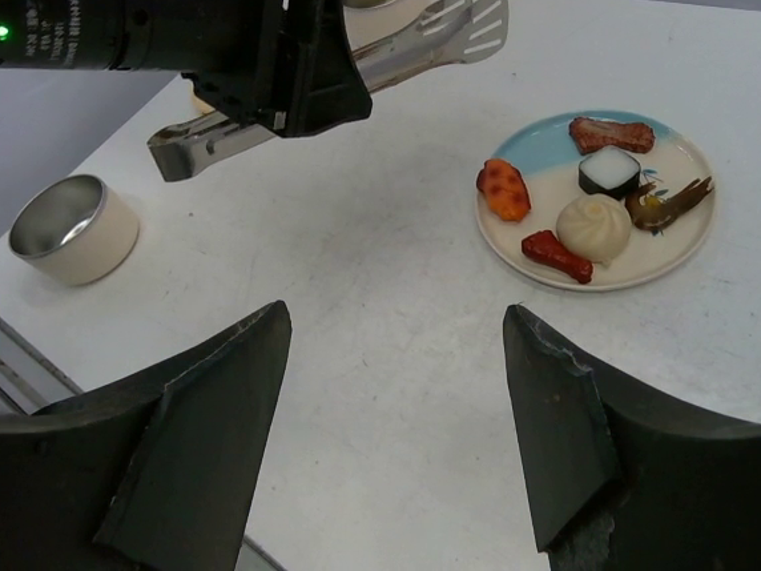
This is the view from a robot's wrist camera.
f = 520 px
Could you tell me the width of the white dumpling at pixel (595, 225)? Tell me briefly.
The white dumpling at pixel (595, 225): about 5.7 centimetres.
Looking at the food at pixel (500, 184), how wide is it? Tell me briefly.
About 4.3 centimetres, judging by the image.
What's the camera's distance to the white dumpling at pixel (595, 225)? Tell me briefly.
About 41.4 centimetres from the camera.
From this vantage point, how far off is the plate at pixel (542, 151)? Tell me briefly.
About 51.8 centimetres.
